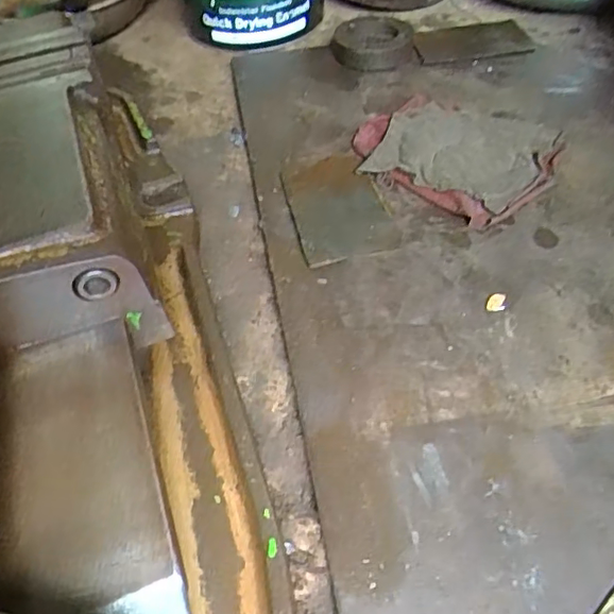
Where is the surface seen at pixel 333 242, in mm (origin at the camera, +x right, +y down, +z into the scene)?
(19, -48, 455)

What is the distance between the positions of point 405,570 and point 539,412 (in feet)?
0.41

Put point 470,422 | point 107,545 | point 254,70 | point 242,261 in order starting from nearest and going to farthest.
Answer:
point 107,545 → point 470,422 → point 242,261 → point 254,70

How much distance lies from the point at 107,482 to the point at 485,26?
0.65 meters

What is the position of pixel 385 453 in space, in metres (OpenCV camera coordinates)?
(0.044, 0.083, 0.348)

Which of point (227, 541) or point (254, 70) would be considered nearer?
point (227, 541)

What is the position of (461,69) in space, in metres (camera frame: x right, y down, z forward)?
(0.156, -0.240, 0.622)

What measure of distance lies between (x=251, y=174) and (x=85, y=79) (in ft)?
0.55

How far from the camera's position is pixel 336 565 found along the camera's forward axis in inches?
12.15

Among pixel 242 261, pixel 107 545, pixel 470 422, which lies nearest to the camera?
pixel 107 545

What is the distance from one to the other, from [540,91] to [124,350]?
1.611ft

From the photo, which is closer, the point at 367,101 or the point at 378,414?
the point at 378,414

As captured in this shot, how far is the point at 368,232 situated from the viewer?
0.46 meters

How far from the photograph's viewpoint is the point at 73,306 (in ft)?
1.05

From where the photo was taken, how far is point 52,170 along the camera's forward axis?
0.34m

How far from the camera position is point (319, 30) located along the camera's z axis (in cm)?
71.2

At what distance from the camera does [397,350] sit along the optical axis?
0.39 meters

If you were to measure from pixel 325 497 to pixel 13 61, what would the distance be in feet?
1.16

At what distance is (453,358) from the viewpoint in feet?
1.27

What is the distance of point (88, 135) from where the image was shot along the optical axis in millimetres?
382

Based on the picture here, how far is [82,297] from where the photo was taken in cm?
31.8

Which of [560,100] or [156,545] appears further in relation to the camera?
[560,100]

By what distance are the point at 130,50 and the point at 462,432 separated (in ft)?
2.02
